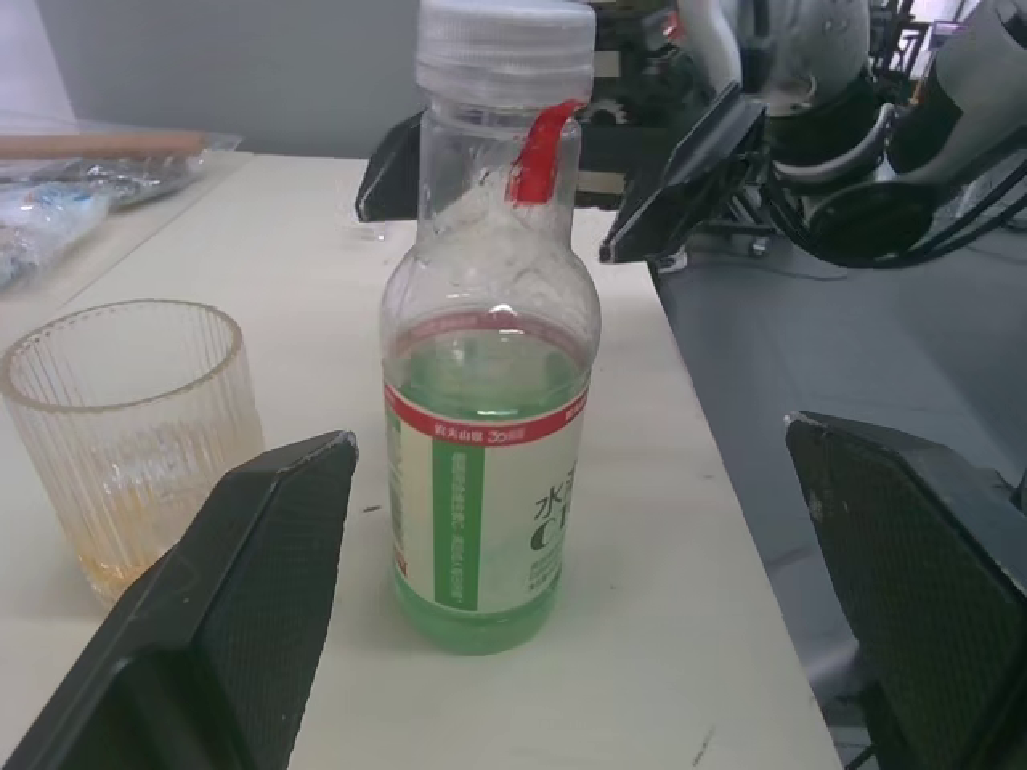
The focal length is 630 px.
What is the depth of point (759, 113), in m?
0.175
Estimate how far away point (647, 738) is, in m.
0.196
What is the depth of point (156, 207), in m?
0.530
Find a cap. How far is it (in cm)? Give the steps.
Position in the image: (487, 52)
Opposite edges: (418, 53), (592, 53)
Size in the image = 592 - 418 = 174 px
Real size: about 3.8 cm
Depth = focal length * real size / size in the image = 630 * 3.8 / 174 = 13.8 cm
